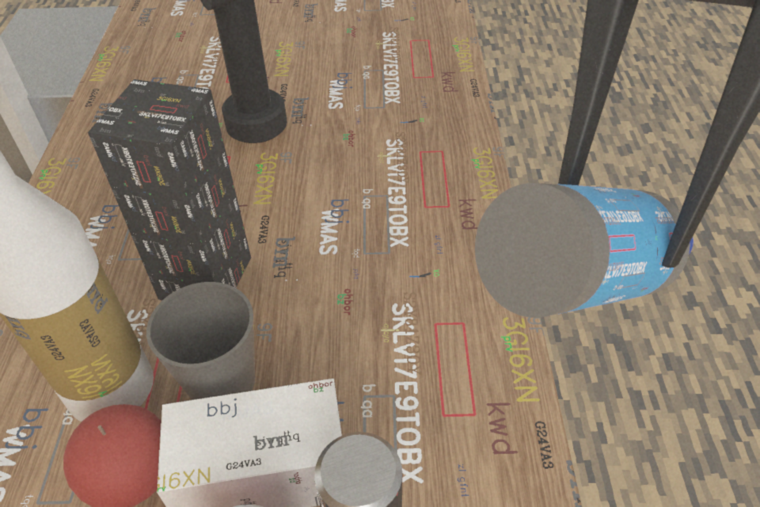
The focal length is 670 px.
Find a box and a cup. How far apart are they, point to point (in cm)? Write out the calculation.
Box: pixel (173, 184), depth ≈ 53.1 cm
Cup: pixel (205, 337), depth ≈ 59.4 cm
Offset across the image ≈ 12.9 cm
Depth offset = 59.4 - 53.1 = 6.3 cm
Straight-line distance = √(offset across the image² + depth offset²) = √(12.9² + 6.3²) = 14.4 cm
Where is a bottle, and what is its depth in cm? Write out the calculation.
Pixel: (574, 247)
Edges: (584, 186), (584, 307)
Size in the image = 307 - 186 = 121 px
Physical size ≈ 5.4 cm
Depth = focal length × physical size / size in the image = 670 × 5.4 / 121 = 29.9 cm
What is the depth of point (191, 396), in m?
0.560
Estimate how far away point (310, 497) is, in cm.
50.7
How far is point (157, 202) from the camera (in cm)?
55.2
